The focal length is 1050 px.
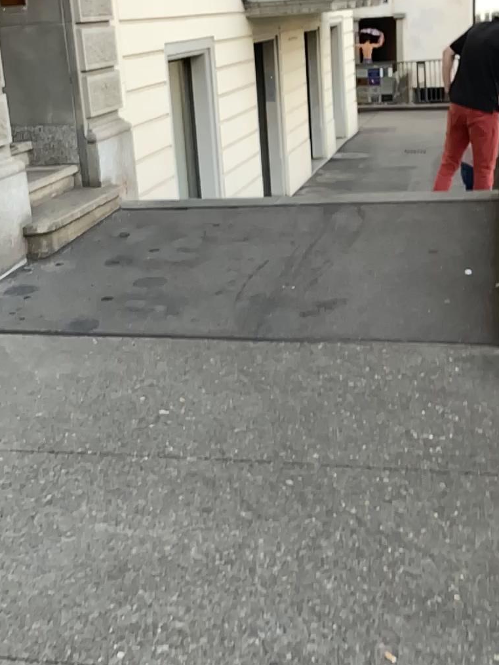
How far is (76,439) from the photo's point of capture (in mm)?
3709

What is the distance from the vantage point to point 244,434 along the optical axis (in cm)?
368

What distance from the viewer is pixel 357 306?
4.94 metres

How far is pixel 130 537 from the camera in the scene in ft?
9.87

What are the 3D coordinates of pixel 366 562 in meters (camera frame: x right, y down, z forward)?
(0.31, 0.61, 2.83)

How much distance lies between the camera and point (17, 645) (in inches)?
99.8

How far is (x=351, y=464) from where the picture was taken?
11.3ft

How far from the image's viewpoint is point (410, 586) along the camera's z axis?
8.87 feet

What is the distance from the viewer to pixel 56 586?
2.77 metres

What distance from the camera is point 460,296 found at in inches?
196
